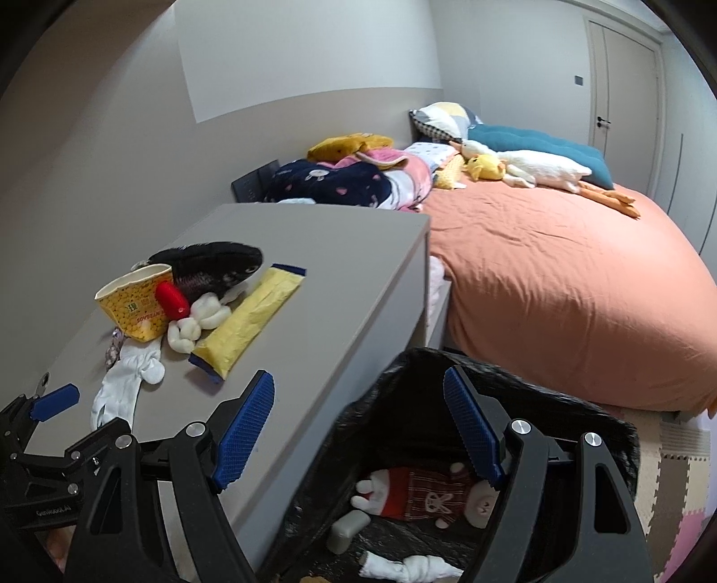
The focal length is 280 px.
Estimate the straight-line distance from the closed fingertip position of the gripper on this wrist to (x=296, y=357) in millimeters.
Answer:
108

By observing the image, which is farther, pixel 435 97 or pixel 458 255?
pixel 435 97

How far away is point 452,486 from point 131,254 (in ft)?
2.259

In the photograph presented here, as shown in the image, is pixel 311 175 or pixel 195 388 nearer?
pixel 195 388

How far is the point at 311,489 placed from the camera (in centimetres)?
19.9

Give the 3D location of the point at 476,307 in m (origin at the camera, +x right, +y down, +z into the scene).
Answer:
(0.337, 0.020, 0.743)

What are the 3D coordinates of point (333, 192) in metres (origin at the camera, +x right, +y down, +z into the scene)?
(-0.054, -0.224, 0.537)

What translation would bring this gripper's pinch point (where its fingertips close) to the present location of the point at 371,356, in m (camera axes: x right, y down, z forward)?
(0.012, 0.021, 0.153)

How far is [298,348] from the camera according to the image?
0.230 meters

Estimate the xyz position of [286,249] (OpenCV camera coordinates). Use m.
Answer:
(-0.098, -0.068, 0.353)

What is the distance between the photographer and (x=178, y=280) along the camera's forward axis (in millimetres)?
248

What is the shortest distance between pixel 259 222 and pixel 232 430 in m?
0.429

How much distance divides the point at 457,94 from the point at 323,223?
2.624 meters

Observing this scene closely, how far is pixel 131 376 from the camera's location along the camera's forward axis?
0.698 ft

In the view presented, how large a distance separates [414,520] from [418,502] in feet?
0.118

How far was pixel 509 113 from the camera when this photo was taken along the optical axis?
1.859m

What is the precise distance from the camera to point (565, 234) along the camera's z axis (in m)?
0.783

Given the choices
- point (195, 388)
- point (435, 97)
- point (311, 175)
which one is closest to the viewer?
point (195, 388)

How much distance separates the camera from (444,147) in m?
1.356

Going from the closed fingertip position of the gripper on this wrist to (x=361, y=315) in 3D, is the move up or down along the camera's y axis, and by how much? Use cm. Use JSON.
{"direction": "up", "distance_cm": 2.3}

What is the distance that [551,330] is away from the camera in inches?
25.53

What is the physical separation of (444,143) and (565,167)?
784 millimetres

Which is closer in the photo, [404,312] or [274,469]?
[274,469]

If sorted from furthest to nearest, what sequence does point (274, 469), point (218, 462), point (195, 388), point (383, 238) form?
point (383, 238) → point (195, 388) → point (274, 469) → point (218, 462)

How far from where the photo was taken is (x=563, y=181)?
3.375ft

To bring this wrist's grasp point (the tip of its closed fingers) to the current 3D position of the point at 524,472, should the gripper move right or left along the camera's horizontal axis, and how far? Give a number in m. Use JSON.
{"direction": "right", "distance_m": 0.042}

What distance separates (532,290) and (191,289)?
773mm
